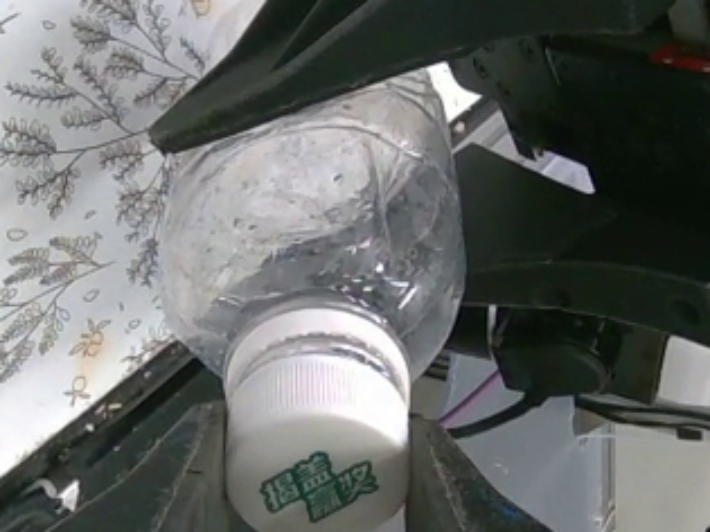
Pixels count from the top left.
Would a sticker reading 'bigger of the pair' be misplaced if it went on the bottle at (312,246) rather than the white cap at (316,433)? no
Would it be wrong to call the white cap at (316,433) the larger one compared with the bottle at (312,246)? yes
